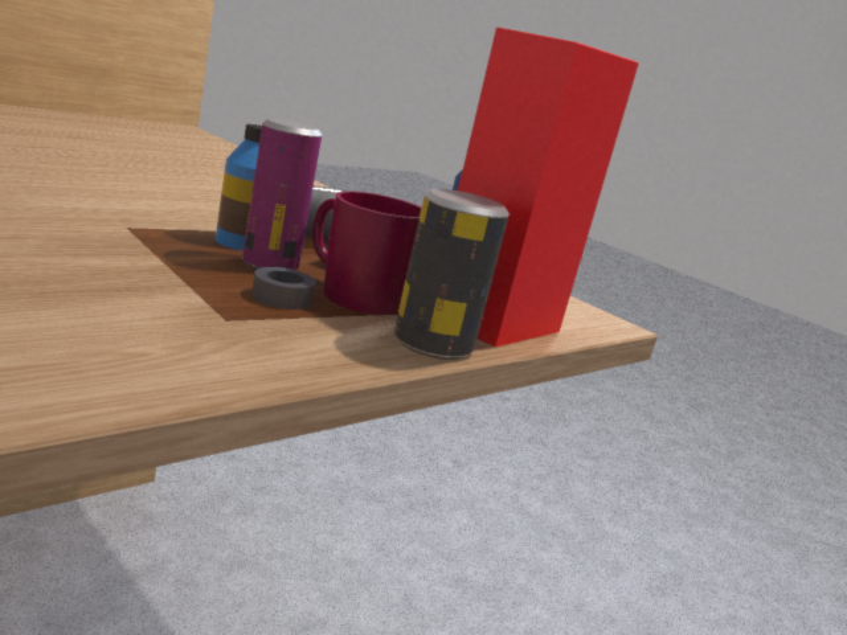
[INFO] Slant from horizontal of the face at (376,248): 87°
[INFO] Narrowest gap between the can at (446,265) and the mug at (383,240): 2.6cm
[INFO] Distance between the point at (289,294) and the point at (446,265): 13.8cm
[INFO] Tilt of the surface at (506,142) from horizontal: 90°
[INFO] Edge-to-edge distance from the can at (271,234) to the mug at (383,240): 0.6cm
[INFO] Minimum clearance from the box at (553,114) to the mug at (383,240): 1.8cm
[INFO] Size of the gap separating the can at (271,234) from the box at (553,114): 13.3cm
